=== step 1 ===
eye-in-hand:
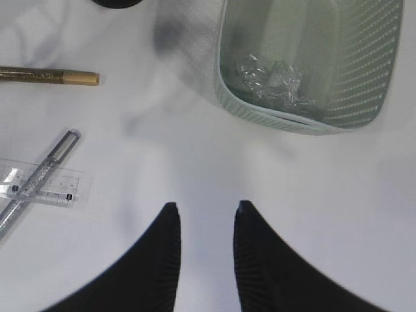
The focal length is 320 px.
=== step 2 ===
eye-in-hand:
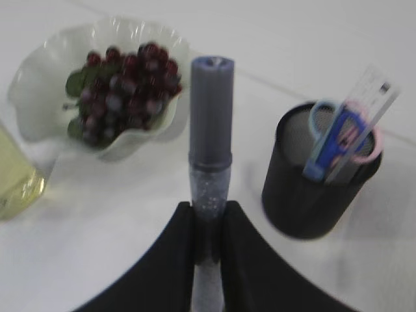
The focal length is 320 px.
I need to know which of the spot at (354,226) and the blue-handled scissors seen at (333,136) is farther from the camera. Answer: the spot at (354,226)
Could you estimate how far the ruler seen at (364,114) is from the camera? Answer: about 24.6 cm
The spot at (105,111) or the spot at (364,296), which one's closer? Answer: the spot at (364,296)
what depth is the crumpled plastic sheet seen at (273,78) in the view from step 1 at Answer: about 31.6 cm
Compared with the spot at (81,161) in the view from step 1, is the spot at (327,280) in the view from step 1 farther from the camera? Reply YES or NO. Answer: NO
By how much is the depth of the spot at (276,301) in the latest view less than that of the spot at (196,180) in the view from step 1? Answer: 27.1 cm
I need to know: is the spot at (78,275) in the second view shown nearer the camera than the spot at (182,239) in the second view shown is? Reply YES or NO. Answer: NO
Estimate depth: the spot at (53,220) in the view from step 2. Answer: about 33.9 cm
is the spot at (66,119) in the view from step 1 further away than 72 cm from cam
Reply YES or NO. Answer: NO
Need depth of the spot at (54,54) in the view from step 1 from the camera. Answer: about 33.6 cm
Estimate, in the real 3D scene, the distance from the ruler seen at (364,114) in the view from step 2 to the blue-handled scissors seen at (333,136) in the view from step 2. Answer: about 3.1 cm
